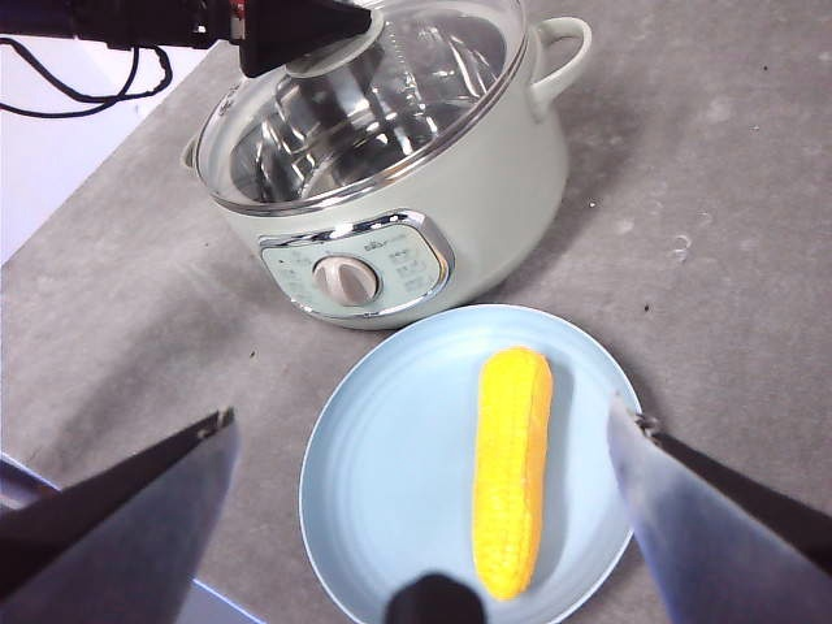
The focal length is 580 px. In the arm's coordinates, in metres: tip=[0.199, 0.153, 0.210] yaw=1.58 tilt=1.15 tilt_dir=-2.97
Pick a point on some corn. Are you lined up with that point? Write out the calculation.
Corn: at (510, 468)
Where the gripper would land if lowered vertically: below the image
Error right in the image ≈ -0.011 m
Error up in the image ≈ 0.071 m
Image right, in the arm's axes = (cos(yaw), sin(yaw)) = (cos(1.58), sin(1.58)) = (-0.009, 1.000)
Image up, in the arm's axes = (-sin(yaw), cos(yaw)) = (-1.000, -0.009)
Move = error right × image right + error up × image up = -0.011 × (-0.009, 1.000) + 0.071 × (-1.000, -0.009) = (-0.071, -0.012) m
New position = tip + move = (0.199, 0.153) + (-0.071, -0.012) = (0.128, 0.141) m
Length of the move = √((-0.071)² + (-0.012)²) = 0.072 m
Lined up (within 0.02 m)? 0.072 ≥ 0.02, so no
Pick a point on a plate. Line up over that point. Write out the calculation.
Plate: at (376, 454)
Where the gripper would land if lowered vertically: below the image
Error right in the image ≈ -0.101 m
Error up in the image ≈ 0.112 m
Image right, in the arm's axes = (cos(yaw), sin(yaw)) = (cos(1.58), sin(1.58)) = (-0.009, 1.000)
Image up, in the arm's axes = (-sin(yaw), cos(yaw)) = (-1.000, -0.009)
Move = error right × image right + error up × image up = -0.101 × (-0.009, 1.000) + 0.112 × (-1.000, -0.009) = (-0.111, -0.102) m
New position = tip + move = (0.199, 0.153) + (-0.111, -0.102) = (0.088, 0.051) m
Length of the move = √((-0.111)² + (-0.102)²) = 0.151 m
Lined up before moving (within 0.02 m)? 0.151 ≥ 0.02, so no
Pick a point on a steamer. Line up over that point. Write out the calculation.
Steamer: at (507, 169)
Where the gripper would land if lowered vertically: below the image
Error right in the image ≈ 0.016 m
Error up in the image ≈ 0.229 m
Image right, in the arm's axes = (cos(yaw), sin(yaw)) = (cos(1.58), sin(1.58)) = (-0.009, 1.000)
Image up, in the arm's axes = (-sin(yaw), cos(yaw)) = (-1.000, -0.009)
Move = error right × image right + error up × image up = 0.016 × (-0.009, 1.000) + 0.229 × (-1.000, -0.009) = (-0.229, 0.014) m
New position = tip + move = (0.199, 0.153) + (-0.229, 0.014) = (-0.030, 0.167) m
Length of the move = √((-0.229)² + 0.014²) = 0.229 m
Lined up before moving (within 0.02 m)? 0.229 ≥ 0.02, so no
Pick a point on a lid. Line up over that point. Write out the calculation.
Lid: at (376, 90)
Where the gripper would land if lowered vertically: below the image
Error right in the image ≈ -0.082 m
Error up in the image ≈ 0.396 m
Image right, in the arm's axes = (cos(yaw), sin(yaw)) = (cos(1.58), sin(1.58)) = (-0.009, 1.000)
Image up, in the arm's axes = (-sin(yaw), cos(yaw)) = (-1.000, -0.009)
Move = error right × image right + error up × image up = -0.082 × (-0.009, 1.000) + 0.396 × (-1.000, -0.009) = (-0.395, -0.086) m
New position = tip + move = (0.199, 0.153) + (-0.395, -0.086) = (-0.196, 0.067) m
Length of the move = √((-0.395)² + (-0.086)²) = 0.404 m
Lined up before moving (within 0.02 m)? 0.404 ≥ 0.02, so no
